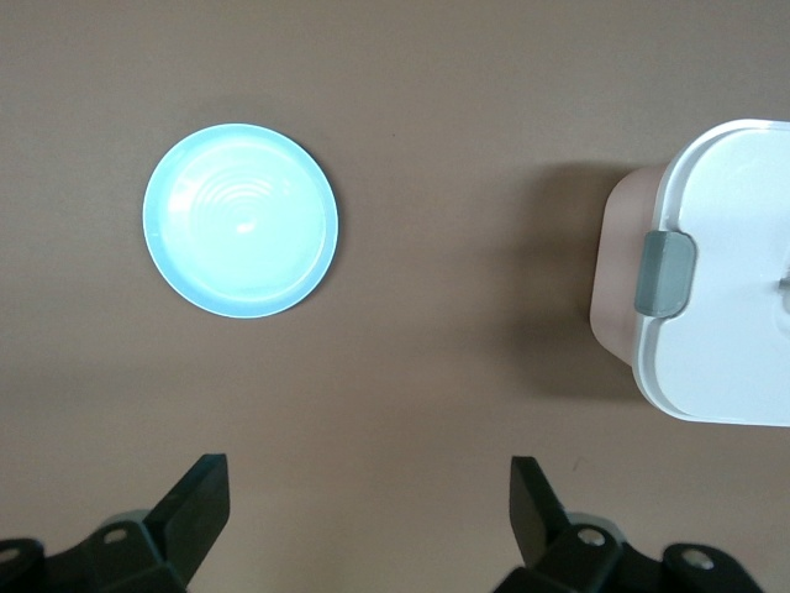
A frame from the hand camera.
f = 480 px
Side to side, the width of the blue plate at (240, 210) is about 186 mm.
In camera coordinates, the blue plate at (240, 210) has a depth of 470 mm.
